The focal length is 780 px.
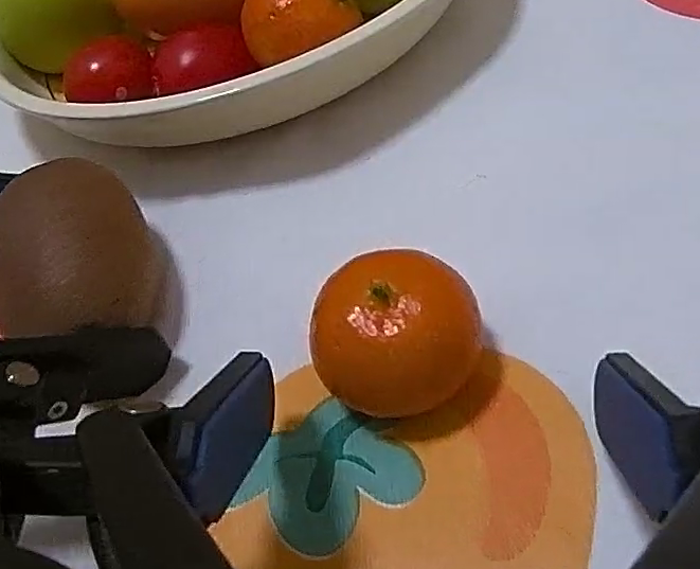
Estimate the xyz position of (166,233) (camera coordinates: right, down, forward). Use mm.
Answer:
(-54, -14, 226)

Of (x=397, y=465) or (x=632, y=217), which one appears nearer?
(x=397, y=465)

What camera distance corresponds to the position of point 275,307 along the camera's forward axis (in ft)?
0.663

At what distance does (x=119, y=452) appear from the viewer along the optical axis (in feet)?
0.292

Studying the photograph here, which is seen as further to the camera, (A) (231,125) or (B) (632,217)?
(A) (231,125)

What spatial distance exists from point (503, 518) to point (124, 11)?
7.75 inches

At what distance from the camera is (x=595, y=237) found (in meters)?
0.193

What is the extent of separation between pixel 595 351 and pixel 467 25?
134 mm

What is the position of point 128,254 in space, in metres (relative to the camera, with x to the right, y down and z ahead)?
(-0.054, -0.006, 0.189)

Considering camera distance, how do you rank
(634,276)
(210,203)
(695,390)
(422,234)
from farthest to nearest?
(210,203) → (422,234) → (634,276) → (695,390)

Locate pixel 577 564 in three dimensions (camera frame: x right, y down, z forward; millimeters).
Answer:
(44, 57, 146)

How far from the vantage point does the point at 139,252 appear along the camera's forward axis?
19.3 centimetres

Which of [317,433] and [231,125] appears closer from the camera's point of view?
[317,433]

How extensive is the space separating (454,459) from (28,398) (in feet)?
0.292

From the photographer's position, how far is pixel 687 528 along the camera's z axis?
0.225ft

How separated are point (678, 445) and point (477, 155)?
133 millimetres

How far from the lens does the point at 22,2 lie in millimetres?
249

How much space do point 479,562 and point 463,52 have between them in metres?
0.165

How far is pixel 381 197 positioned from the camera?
0.217 metres

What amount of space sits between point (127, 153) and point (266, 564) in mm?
147

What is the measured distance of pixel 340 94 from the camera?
0.757ft

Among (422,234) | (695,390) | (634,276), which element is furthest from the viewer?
(422,234)

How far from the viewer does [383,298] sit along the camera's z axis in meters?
0.159
